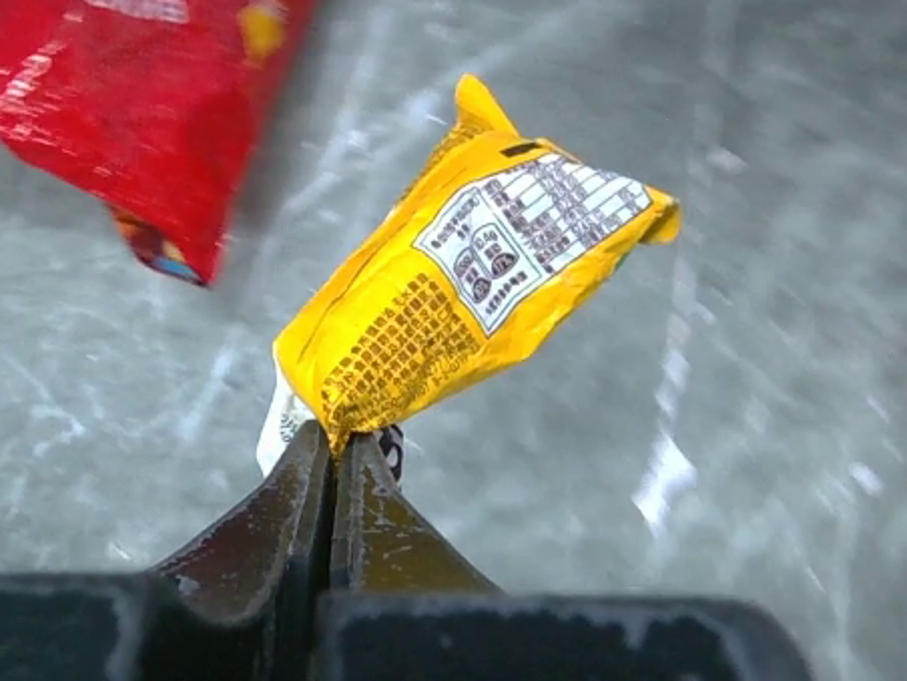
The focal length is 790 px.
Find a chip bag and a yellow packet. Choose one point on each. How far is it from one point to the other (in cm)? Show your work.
Chip bag: pixel (107, 15), depth ≈ 24.1 cm
Yellow packet: pixel (508, 230), depth ≈ 14.3 cm
Difference in the image plane ≈ 13.5 cm
Depth difference = 24.1 − 14.3 = 9.8 cm
Total distance = √(difference in the image plane² + depth difference²) = √(13.5² + 9.8²) = 16.7 cm
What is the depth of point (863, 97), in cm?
30.4
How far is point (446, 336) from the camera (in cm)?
13.9
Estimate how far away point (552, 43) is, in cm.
30.7
